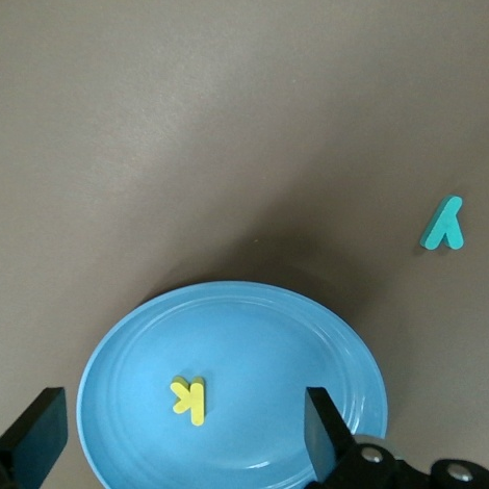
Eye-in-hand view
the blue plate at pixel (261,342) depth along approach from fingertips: 9.5 centimetres
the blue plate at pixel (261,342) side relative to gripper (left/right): right
